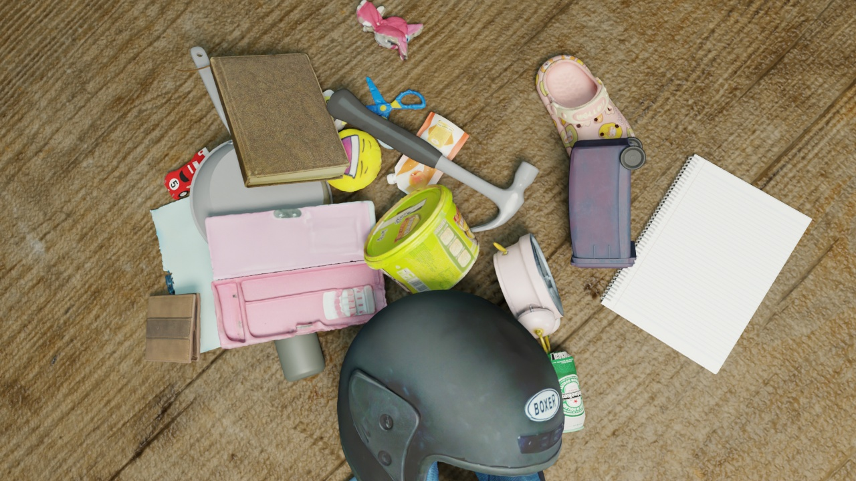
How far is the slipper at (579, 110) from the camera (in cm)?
84.9
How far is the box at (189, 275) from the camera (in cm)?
91.0
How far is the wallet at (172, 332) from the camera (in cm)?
89.2
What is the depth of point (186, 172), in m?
0.934
